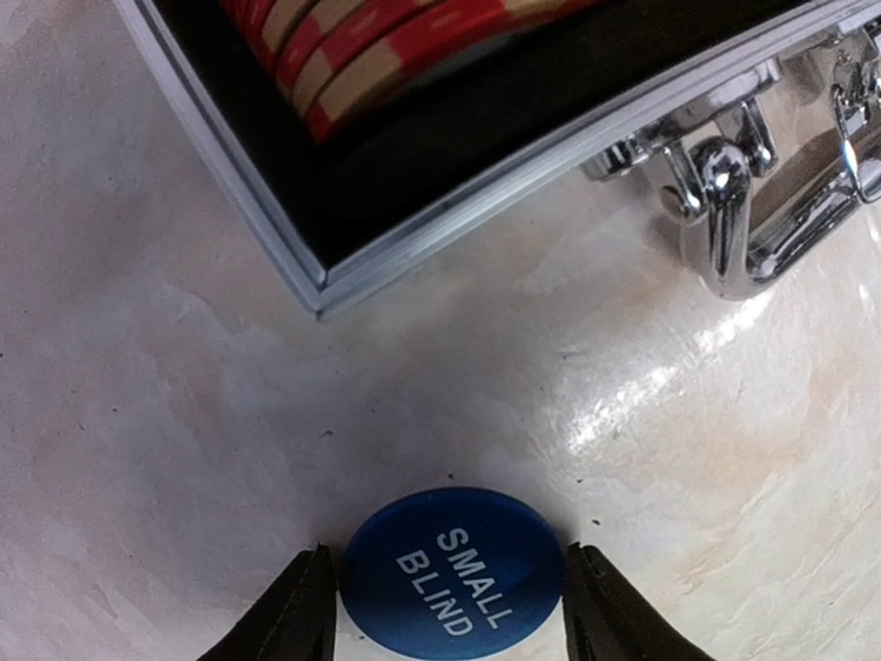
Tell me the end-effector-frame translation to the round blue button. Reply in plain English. Looks like 0.1 in to the right, 0.1 in up and 0.1 in back.
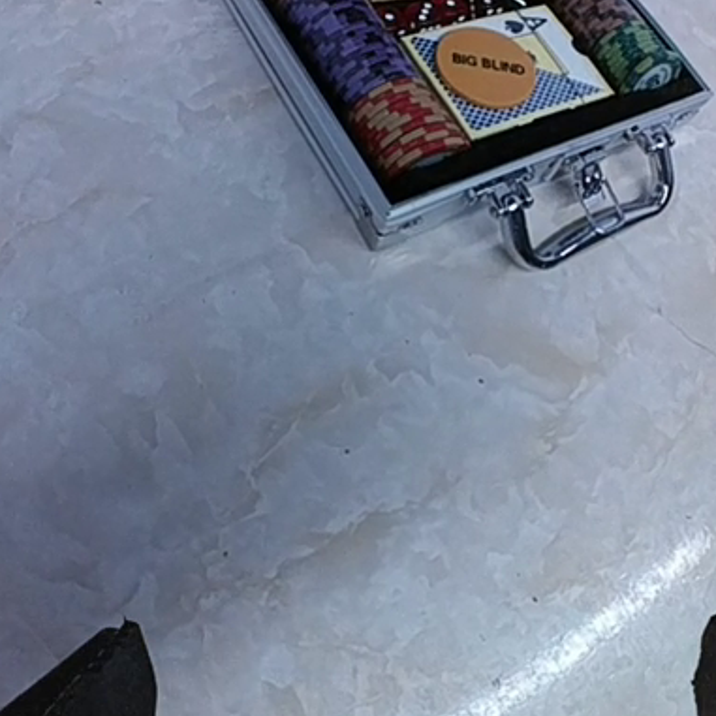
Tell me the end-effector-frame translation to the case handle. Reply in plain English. Looks like 3.7 in to the right, 0.3 in up and 9.1 in forward.
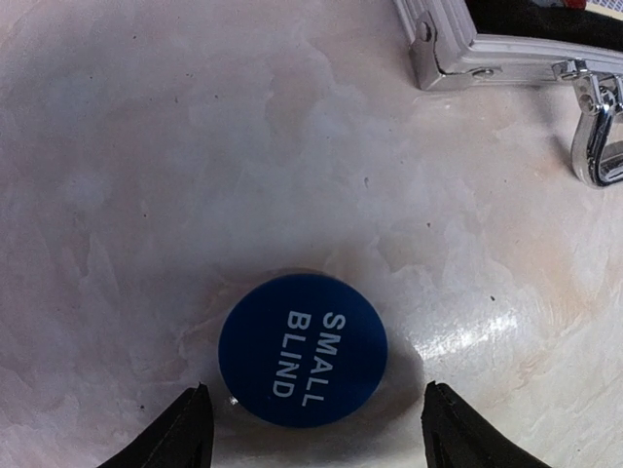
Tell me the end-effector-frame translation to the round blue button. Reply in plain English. Looks like 0.1 in to the left, 0.7 in up and 0.3 in forward.
